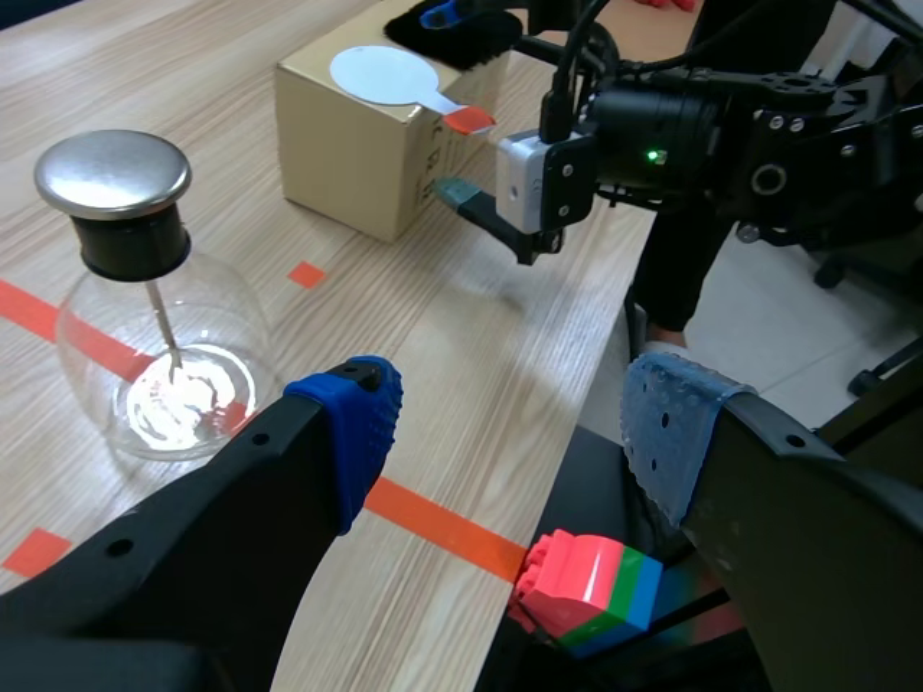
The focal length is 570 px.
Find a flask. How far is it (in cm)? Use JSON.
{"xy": [162, 330], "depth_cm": 23.1}
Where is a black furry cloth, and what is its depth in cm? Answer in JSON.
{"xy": [488, 35], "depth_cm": 39.4}
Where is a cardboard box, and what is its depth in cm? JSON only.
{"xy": [361, 162], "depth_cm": 36.8}
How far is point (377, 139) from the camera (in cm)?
35.0
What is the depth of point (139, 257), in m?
0.21
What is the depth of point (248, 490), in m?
0.09
